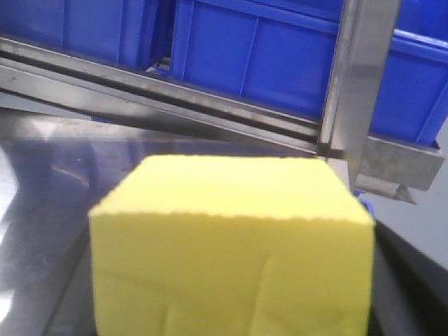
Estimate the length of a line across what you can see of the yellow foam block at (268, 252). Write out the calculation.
True span ≈ 5.2 cm
Edge pixels: (93, 252), (372, 252)
Span in the image = 372 - 93 = 279 px
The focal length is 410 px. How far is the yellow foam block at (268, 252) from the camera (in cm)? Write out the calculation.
Distance from the camera = focal length · true span / span in the image = 410 · 5.2 / 279 = 7.6 cm
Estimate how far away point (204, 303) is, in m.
0.081
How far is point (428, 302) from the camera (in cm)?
7.6
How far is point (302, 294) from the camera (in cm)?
7.9
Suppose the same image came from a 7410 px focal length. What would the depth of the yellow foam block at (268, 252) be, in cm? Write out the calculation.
Distance from the camera = focal length · true span / span in the image = 7410 · 5.2 / 279 = 138.1 cm
